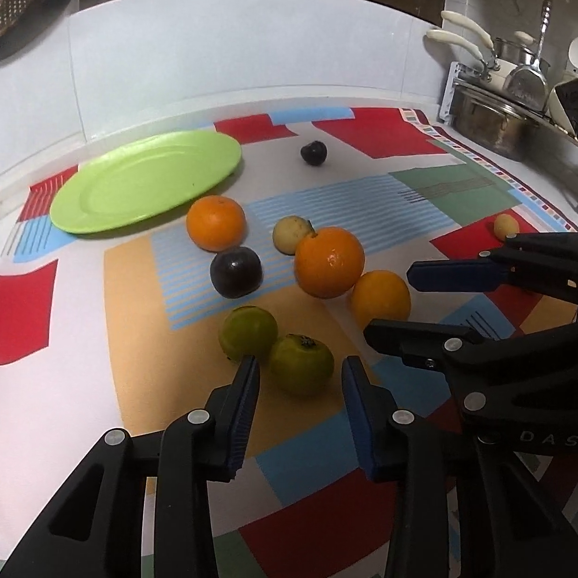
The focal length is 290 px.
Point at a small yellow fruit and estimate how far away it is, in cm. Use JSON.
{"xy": [292, 229], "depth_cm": 18.1}
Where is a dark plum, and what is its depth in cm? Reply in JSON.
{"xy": [234, 267], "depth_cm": 15.5}
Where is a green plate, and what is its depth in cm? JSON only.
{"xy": [149, 176], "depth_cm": 26.6}
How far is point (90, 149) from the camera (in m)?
0.28
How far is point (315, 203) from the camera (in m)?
0.24
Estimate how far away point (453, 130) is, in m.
0.53
